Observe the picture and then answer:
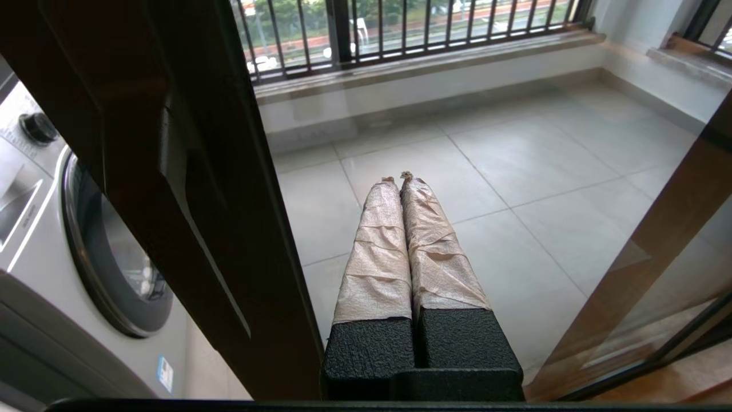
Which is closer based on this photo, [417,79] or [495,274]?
[495,274]

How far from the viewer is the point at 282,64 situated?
2.139 meters

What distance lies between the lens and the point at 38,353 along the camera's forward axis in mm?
647

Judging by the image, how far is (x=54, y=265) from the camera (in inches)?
25.78

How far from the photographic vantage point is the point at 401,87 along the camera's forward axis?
2.162 metres

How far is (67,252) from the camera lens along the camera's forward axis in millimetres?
698

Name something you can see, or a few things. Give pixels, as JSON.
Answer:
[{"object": "stile", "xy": [189, 172]}]

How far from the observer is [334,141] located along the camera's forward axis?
2046 millimetres

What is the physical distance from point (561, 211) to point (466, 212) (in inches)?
17.02

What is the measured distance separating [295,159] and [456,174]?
2.722 feet

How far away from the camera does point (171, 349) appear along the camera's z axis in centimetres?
108.8

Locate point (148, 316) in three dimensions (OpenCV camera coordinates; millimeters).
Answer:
(-543, 260, 917)

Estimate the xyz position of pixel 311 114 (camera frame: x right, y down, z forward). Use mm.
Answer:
(-322, -564, 2140)

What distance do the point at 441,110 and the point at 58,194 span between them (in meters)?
1.899

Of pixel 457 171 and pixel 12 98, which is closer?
pixel 12 98

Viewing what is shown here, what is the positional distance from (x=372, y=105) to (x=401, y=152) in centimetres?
41.1

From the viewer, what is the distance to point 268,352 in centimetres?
31.9

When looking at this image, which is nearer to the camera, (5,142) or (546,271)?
(5,142)
